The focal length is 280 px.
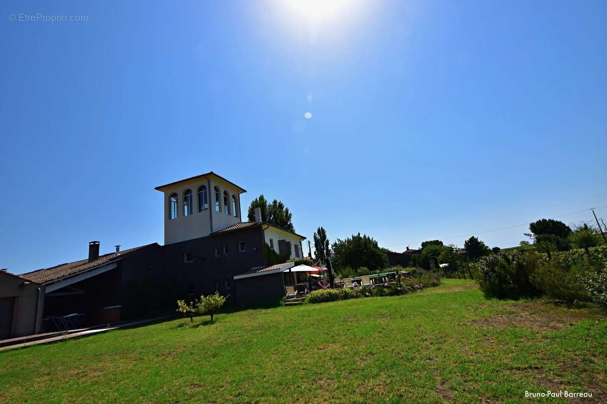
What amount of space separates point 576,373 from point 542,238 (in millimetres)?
45964

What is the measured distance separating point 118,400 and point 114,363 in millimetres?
3405

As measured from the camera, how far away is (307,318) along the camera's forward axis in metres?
11.1

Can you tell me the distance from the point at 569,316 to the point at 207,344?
993 centimetres

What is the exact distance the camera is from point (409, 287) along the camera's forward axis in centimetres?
1647

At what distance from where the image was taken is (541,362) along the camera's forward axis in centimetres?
469

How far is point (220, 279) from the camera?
72.9 feet

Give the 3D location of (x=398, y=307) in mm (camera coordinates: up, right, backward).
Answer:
(-4124, 3728, -11086)

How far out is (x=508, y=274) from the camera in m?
10.9

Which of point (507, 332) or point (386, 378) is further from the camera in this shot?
point (507, 332)

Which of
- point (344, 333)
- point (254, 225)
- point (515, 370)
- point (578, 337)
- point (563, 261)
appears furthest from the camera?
point (254, 225)

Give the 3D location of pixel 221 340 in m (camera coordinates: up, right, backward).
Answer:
(-4.46, -2.64, -9.11)

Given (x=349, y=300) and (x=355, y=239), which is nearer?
(x=349, y=300)

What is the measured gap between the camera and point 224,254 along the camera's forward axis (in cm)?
2259

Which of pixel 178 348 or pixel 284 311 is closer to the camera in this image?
pixel 178 348

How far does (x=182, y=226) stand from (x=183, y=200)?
2.36 metres

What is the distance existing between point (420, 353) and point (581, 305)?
18.9 feet

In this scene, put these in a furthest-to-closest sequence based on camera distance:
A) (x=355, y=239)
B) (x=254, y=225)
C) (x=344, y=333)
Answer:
(x=355, y=239) > (x=254, y=225) > (x=344, y=333)

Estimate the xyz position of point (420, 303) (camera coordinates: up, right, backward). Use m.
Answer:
(-4.08, 4.68, -11.34)

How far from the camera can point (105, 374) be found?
688 cm

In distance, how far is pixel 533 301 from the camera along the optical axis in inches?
364

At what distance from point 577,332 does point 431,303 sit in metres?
5.54

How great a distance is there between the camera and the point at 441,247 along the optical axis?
4953cm
